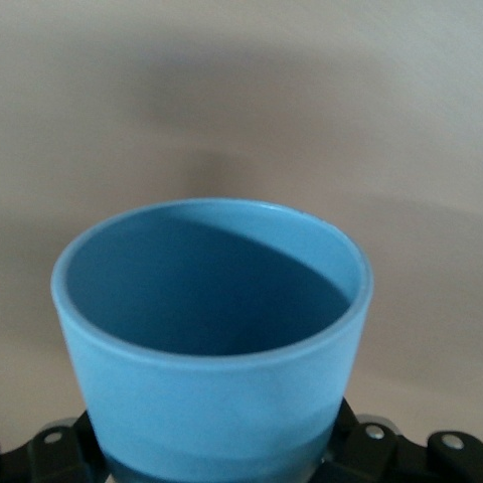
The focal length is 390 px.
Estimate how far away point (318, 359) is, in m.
0.084
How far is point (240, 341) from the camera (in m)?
0.152
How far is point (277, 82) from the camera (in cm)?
19.7
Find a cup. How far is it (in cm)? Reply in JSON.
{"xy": [211, 312], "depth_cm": 14.8}
